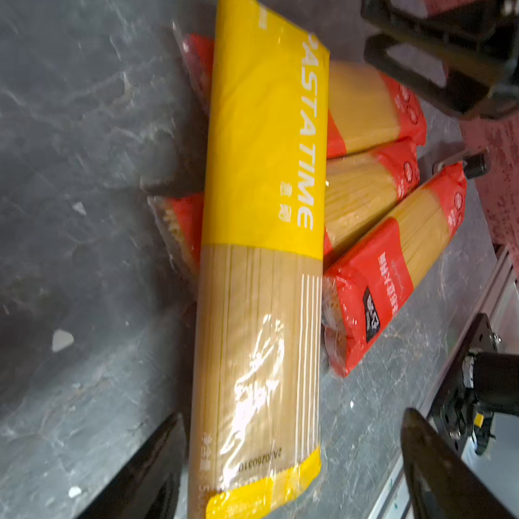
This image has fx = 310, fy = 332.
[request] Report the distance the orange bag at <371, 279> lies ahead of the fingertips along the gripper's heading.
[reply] About 15.2 cm.
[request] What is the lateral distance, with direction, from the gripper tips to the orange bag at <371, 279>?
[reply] Right by 6.6 cm.
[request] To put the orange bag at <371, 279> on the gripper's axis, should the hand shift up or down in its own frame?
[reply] Down.
